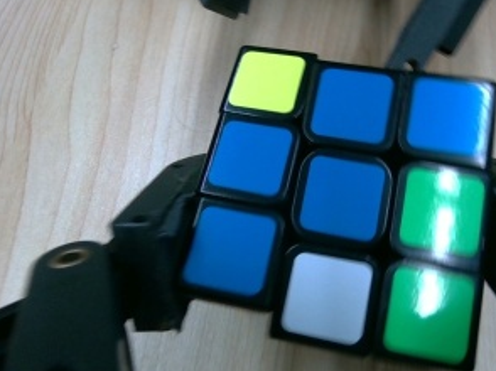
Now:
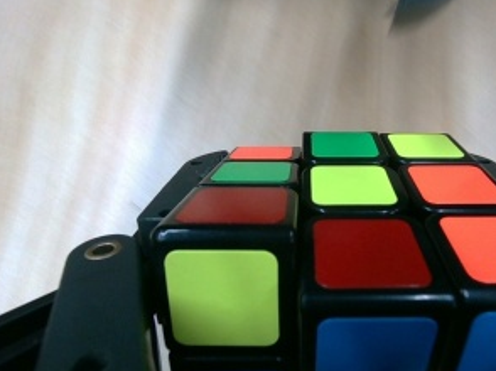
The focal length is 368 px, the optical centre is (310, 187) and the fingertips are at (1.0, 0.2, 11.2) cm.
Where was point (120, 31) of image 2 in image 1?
[119, 52]
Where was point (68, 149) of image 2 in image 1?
[68, 175]
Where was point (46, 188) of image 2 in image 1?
[47, 215]
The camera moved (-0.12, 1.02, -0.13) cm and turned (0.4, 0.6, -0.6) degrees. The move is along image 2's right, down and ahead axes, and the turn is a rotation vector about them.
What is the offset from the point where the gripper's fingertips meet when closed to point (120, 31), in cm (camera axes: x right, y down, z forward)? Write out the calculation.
In image 1: (119, 52)
Lens distortion: small
With the camera's turn undone = (119, 52) rotated by (-0.4, -0.6, 0.6) degrees = (116, 52)
Disparity in y = 52 - 31 = 21 px
Pixels from centre = 52 - 187 = -135 px
Depth = (focal length * move down - pixels from centre * move ahead) / disparity = (368 * 1.02 - (-135) * (-0.13)) / 21 = (375.36 - 17.55) / 21 = 357.81 / 21 = 17.0 cm
Right of the camera ~ -8.9 cm
Down from the camera ~ -7.3 cm
Offset = (right, down, depth) - fingertips = (-8.9, -7.3, 17.0) - (1.0, 0.2, 11.2) = (-9.9, -7.5, 5.8) cm
Between the fingers? no
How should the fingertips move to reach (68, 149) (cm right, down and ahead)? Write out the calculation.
In image 1: (68, 175)
Lens distortion: small
With the camera's turn undone = (68, 175) rotated by (-0.4, -0.6, 0.6) degrees = (63, 175)
Disparity in y = 175 - 149 = 26 px
Pixels from centre = 175 - 187 = -12 px
Depth = (focal length * move down - pixels from centre * move ahead) / disparity = (368 * 1.02 - (-12) * (-0.13)) / 26 = (375.36 - 1.56) / 26 = 373.8 / 26 = 14.4 cm
Right of the camera = (x - centre x) * depth / focal length = (68 - 310) * 14.4 / 368 = -9.5 cm
Down from the camera = (y - centre y) * depth / focal length = (149 - 187) * 14.4 / 368 = -1.5 cm
Offset = (right, down, depth) - fingertips = (-9.5, -1.5, 14.4) - (1.0, 0.2, 11.2) = (-10.5, -1.7, 3.2) cm
Between the fingers? no
